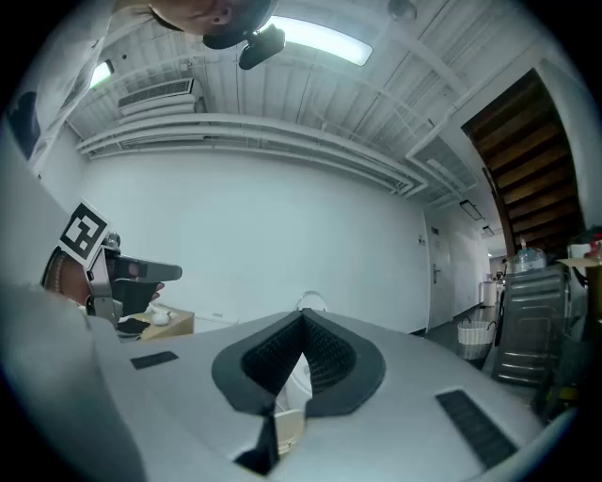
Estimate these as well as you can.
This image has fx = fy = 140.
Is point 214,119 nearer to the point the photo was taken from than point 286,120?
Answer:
yep
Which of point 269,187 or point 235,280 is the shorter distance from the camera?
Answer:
point 235,280
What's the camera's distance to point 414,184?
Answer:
~175 cm
